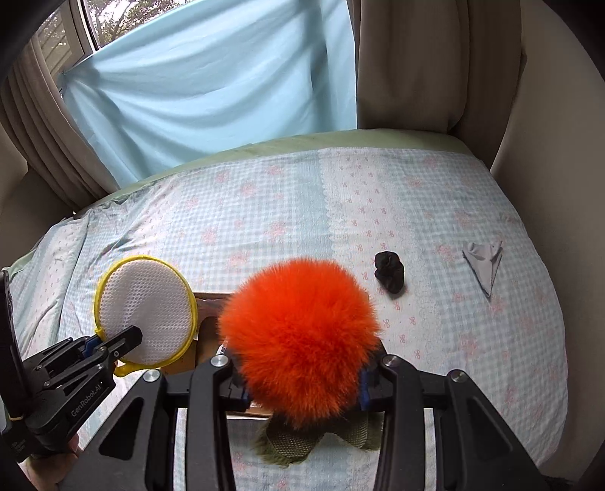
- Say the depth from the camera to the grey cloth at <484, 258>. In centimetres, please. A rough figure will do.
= 39
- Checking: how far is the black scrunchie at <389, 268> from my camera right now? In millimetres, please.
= 389
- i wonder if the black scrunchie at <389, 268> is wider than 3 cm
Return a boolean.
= True
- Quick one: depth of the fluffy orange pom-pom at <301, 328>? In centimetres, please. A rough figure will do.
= 7
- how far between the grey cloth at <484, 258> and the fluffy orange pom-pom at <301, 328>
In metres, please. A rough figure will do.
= 0.51
